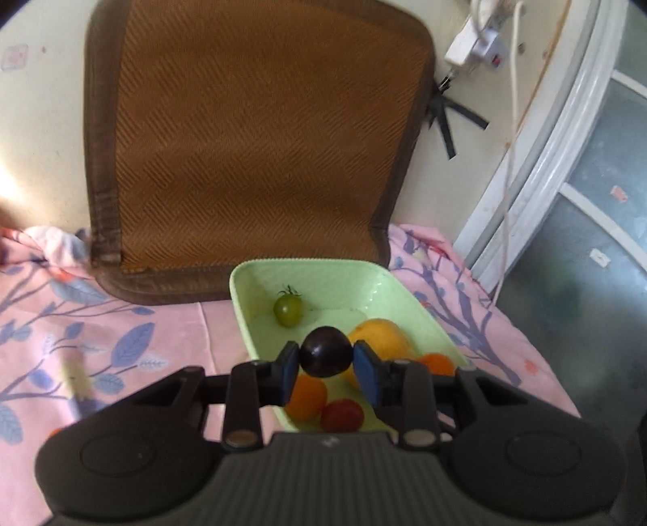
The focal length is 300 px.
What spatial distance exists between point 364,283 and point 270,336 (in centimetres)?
11.8

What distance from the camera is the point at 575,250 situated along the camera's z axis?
409 mm

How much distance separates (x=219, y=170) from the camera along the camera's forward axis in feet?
0.909

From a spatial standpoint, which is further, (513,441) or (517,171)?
(517,171)

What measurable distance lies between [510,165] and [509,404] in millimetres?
372

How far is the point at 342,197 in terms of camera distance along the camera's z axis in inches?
14.47

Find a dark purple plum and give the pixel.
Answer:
[326,350]

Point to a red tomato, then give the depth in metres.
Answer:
(342, 415), 0.182 metres

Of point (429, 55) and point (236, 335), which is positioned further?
point (429, 55)

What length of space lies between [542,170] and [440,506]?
0.608 metres

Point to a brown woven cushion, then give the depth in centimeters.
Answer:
(251, 134), 26.7 centimeters

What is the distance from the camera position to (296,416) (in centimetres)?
18.5

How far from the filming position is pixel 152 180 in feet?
0.823

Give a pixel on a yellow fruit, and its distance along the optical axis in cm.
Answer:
(382, 340), 21.6 cm

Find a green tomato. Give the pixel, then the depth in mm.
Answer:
(287, 310), 262 mm

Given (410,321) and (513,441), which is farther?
(410,321)

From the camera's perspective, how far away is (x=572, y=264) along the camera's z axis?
0.416 meters

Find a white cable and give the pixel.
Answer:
(515, 101)

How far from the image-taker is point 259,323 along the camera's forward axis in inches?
10.38

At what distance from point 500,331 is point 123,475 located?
46.7cm

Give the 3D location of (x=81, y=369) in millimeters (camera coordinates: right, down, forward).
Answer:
(-180, 66, 155)

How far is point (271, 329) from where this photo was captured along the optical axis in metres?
0.264

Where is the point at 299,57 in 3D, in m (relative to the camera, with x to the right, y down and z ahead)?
(-0.029, -0.211, 0.231)
